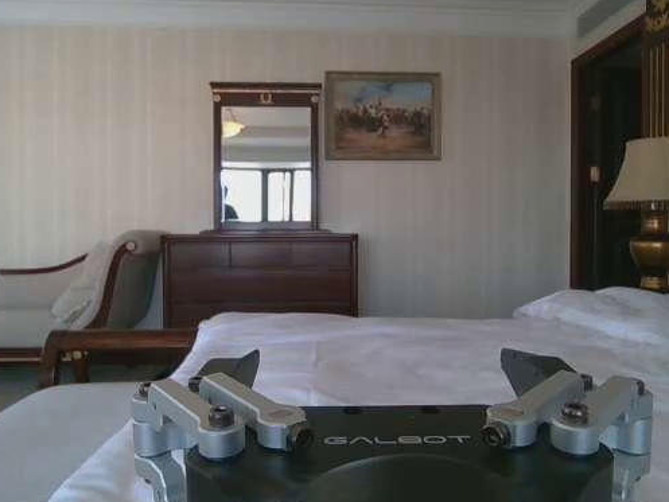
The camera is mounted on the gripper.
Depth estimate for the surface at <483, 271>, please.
374.6cm
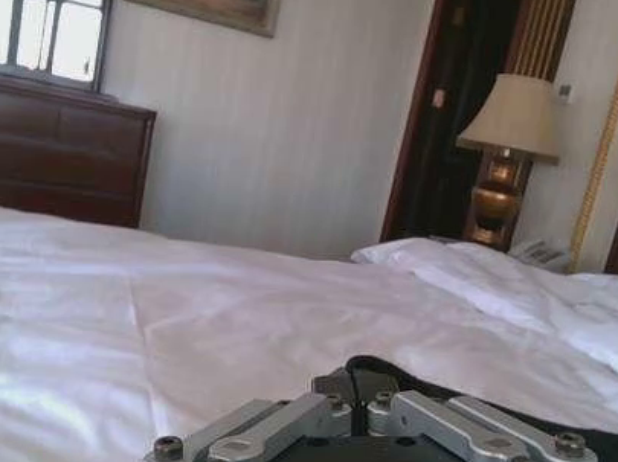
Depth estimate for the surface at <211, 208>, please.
347.2cm
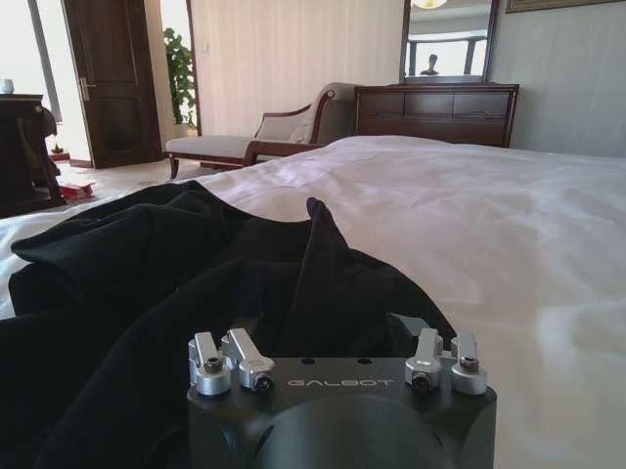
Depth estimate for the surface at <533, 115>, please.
292.4cm
